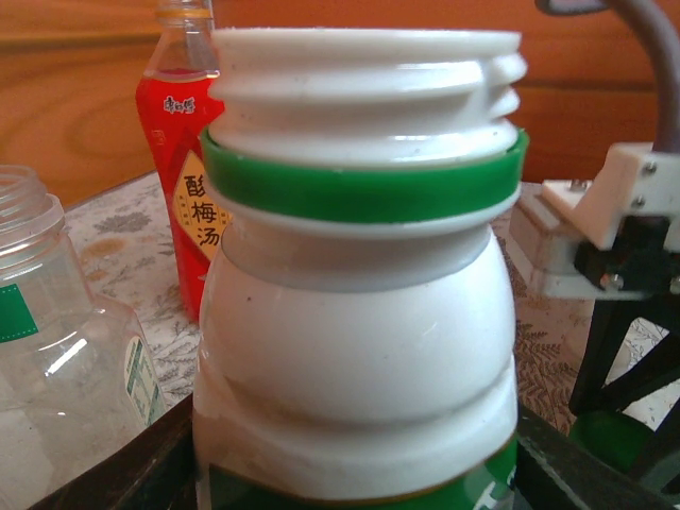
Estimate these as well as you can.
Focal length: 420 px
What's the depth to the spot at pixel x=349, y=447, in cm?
Around 6.0 centimeters

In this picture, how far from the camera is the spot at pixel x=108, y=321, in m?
Around 0.157 meters

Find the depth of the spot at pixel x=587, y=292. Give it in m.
Around 0.131 meters

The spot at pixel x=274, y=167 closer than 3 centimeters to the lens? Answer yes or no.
No

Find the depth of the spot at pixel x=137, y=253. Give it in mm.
Around 411 millimeters

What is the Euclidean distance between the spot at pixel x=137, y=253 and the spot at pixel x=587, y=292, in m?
Around 0.397 meters

